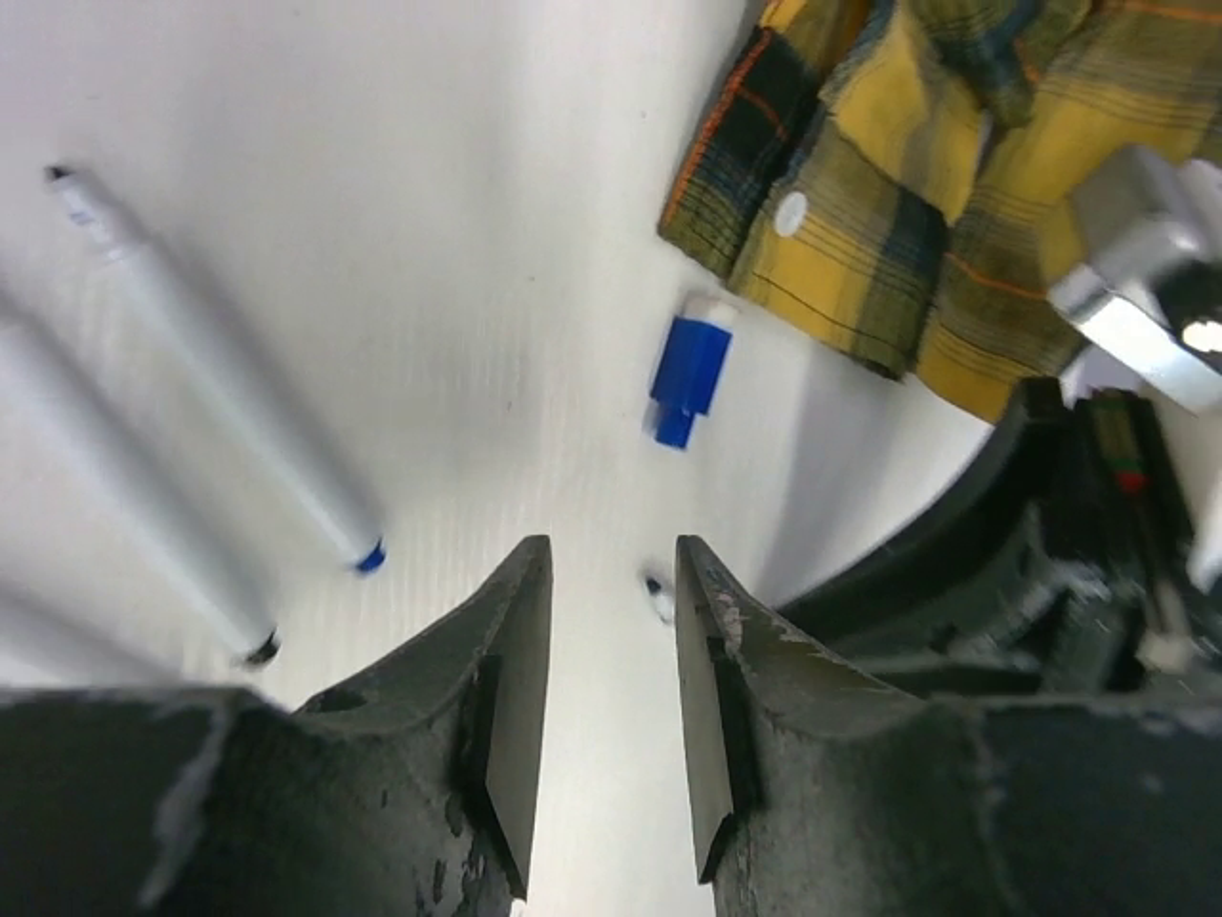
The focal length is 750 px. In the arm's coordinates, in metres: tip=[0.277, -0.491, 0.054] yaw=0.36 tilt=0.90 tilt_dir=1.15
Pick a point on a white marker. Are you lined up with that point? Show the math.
White marker: at (239, 390)
Going straight down, the gripper lands at: (509, 506)
Offset right in the image ~ -0.055 m
Offset up in the image ~ 0.036 m
Image right, in the arm's axes = (cos(yaw), sin(yaw)) = (cos(0.36), sin(0.36)) = (0.936, 0.352)
Image up, in the arm's axes = (-sin(yaw), cos(yaw)) = (-0.352, 0.936)
Move = offset right * image right + offset up * image up = -0.055 * (0.936, 0.352) + 0.036 * (-0.352, 0.936) = (-0.064, 0.014) m
Goal = tip + move = (0.277, -0.491) + (-0.064, 0.014) = (0.213, -0.477) m
Distance to move = sqrt((-0.064)**2 + 0.014**2) = 0.066 m
Lined up (within 0.02 m)? 0.066 >= 0.02, so no
